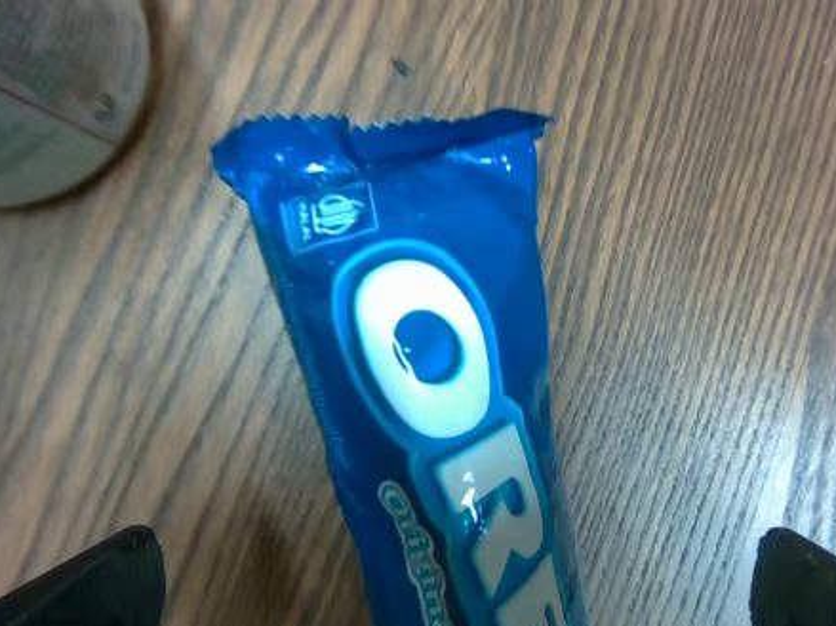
| the blue cookie packet at 393,206 axial distance ahead of gripper | 0.03 meters |
| the blue cookie packet at 393,206 height off gripper centerline, wrist view | 0.05 meters up |
